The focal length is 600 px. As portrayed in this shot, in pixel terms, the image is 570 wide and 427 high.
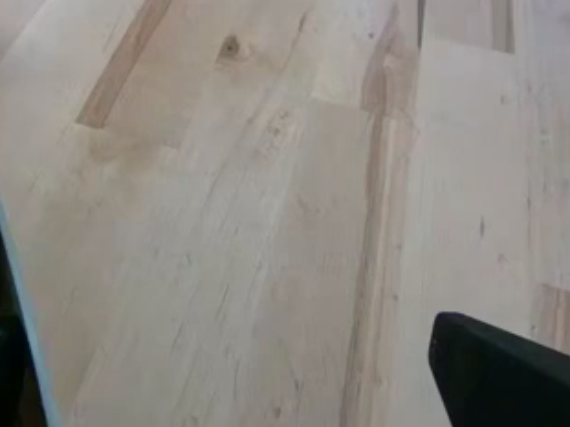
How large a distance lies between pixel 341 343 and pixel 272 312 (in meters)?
0.02

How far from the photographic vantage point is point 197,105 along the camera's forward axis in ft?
0.79

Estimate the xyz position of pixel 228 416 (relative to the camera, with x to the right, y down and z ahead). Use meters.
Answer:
(-0.016, 0.058, 0.168)

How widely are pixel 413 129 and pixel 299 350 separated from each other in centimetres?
11.4

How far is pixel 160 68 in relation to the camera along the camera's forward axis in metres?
0.25

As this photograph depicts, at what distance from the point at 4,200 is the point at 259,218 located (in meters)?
0.09

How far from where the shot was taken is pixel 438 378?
11.1cm

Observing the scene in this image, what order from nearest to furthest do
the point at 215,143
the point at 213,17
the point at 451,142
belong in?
the point at 215,143 → the point at 451,142 → the point at 213,17

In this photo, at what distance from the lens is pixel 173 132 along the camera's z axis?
22.8cm

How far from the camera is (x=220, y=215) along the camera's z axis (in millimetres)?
210

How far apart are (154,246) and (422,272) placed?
3.60 inches

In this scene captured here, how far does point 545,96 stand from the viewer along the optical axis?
286 millimetres

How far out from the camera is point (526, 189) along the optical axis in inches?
9.73

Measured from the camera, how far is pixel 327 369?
184 millimetres

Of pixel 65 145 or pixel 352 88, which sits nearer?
pixel 65 145

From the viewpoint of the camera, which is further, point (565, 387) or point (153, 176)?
point (153, 176)

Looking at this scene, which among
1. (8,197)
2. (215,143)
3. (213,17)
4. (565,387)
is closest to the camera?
(565,387)

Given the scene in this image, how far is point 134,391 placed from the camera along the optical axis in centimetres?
16.5

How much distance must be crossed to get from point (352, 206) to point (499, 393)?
13.4cm

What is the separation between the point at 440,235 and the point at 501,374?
13.4cm

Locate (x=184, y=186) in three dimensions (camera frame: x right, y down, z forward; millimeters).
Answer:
(-37, -10, 213)

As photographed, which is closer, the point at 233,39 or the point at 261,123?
the point at 261,123

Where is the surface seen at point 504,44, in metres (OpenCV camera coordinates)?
(0.102, -0.080, 0.307)
